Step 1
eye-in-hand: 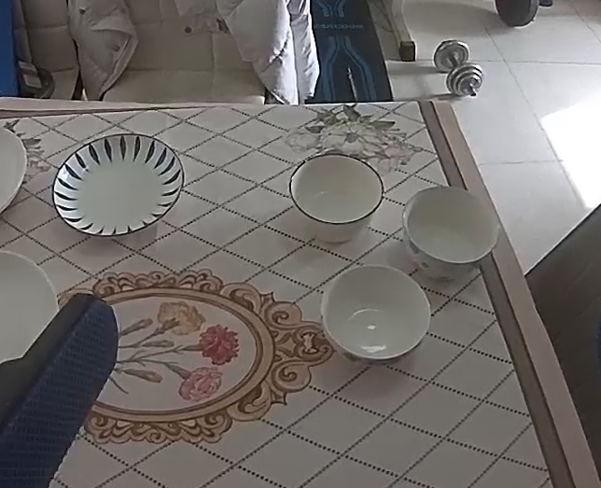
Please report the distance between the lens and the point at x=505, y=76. 2133 mm.
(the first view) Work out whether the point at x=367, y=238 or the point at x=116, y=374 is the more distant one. The point at x=367, y=238.
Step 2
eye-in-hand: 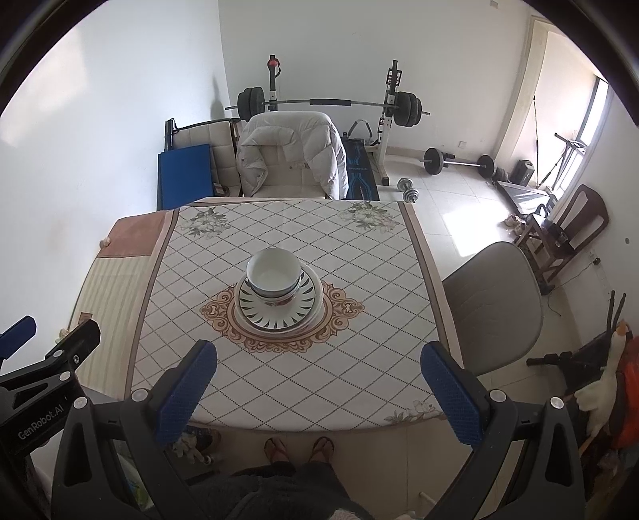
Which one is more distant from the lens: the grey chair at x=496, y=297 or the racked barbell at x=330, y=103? The racked barbell.
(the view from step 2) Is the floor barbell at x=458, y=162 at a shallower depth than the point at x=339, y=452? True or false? False.
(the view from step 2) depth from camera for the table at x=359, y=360 528 mm.
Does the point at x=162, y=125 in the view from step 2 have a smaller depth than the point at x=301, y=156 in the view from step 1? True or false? False.
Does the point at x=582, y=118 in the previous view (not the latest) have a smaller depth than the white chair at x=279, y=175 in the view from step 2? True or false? False.
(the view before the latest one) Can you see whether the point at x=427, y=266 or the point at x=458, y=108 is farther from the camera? The point at x=458, y=108.
